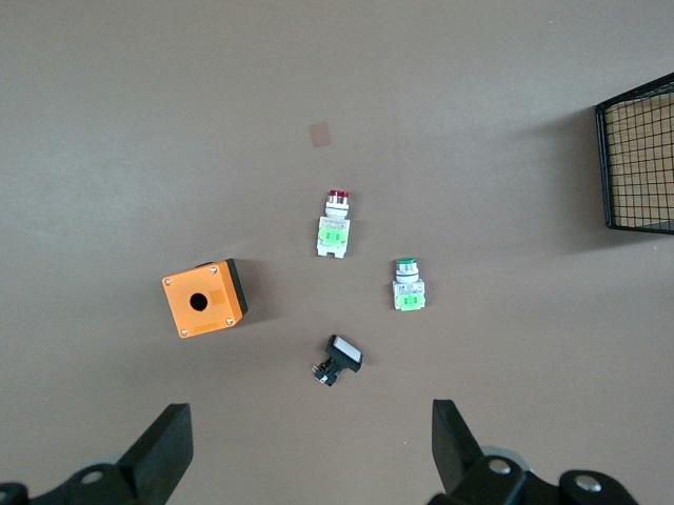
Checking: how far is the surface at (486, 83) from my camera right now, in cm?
about 50.1cm
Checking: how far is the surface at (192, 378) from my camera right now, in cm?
about 56.4cm
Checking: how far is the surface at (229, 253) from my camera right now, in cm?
about 53.8cm
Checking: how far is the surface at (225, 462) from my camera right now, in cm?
about 58.0cm
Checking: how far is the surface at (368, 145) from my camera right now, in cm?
about 51.5cm
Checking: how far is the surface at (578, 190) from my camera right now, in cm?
about 51.6cm
